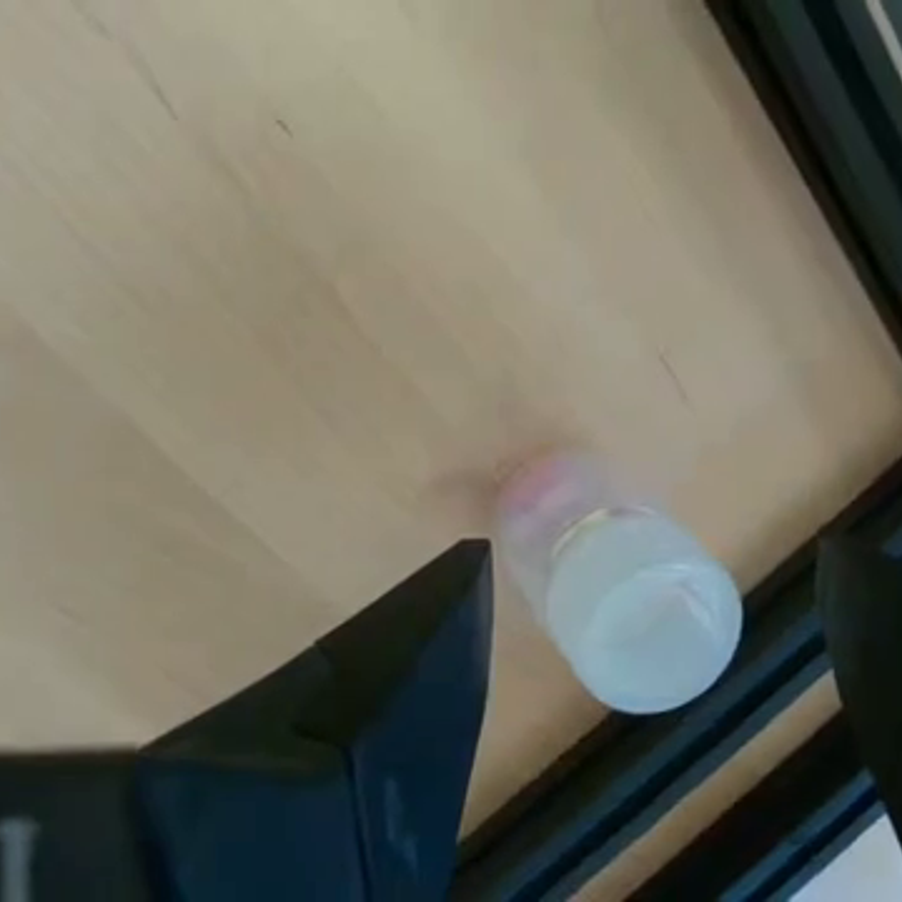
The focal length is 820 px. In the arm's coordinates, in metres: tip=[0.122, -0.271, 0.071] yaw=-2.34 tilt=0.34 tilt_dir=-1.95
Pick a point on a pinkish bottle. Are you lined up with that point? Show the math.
Pinkish bottle: pixel (615, 602)
Spot straight below the gripper: (503, 454)
Offset right in the picture ≈ 0.006 m
Offset up in the picture ≈ -0.014 m
Picture right, in the arm's axes = (cos(yaw), sin(yaw)) = (cos(-2.34), sin(-2.34)) = (-0.696, -0.718)
Picture up, in the arm's axes = (-sin(yaw), cos(yaw)) = (0.718, -0.696)
Move = offset right × picture right + offset up × picture up = 0.006 × (-0.696, -0.718) + (-0.014) × (0.718, -0.696) = (-0.014, 0.005) m
Target = tip + move = (0.122, -0.271) + (-0.014, 0.005) = (0.108, -0.266) m
Length of the move = √((-0.014)² + 0.005²) = 0.015 m
Lined up (within 0.02 m)? 0.015 < 0.02, so yes
